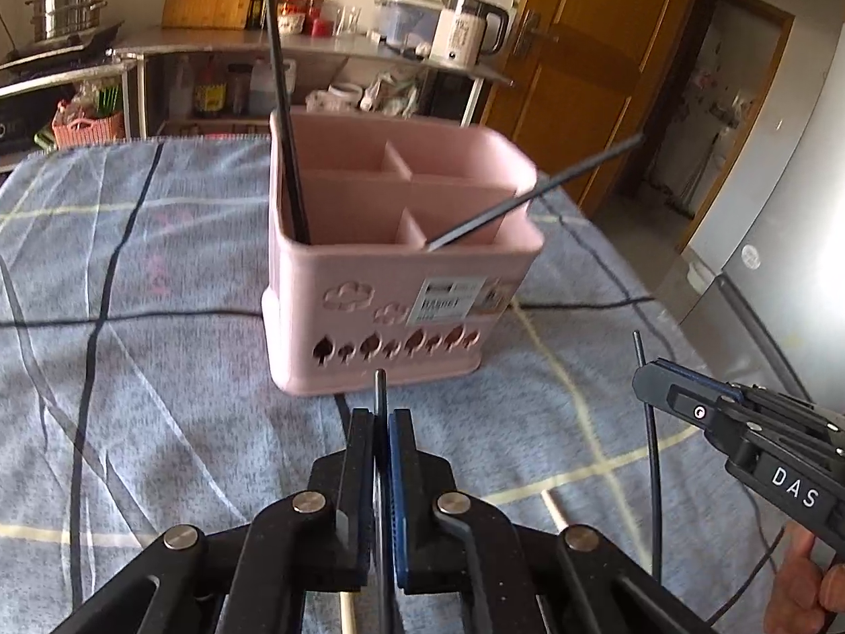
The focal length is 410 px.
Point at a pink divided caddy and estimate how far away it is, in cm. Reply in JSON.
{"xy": [356, 302], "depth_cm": 21.1}
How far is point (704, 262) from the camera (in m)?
2.17
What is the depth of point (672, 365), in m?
0.16
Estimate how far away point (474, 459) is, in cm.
24.0
